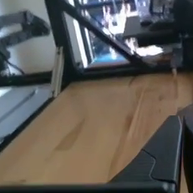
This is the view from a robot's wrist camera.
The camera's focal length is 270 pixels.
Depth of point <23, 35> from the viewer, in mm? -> 952
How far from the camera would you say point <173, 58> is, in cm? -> 76.2
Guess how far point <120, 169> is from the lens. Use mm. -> 398
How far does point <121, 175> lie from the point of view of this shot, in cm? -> 6.2
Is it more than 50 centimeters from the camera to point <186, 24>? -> yes
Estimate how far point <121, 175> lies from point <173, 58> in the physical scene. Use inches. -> 29.3
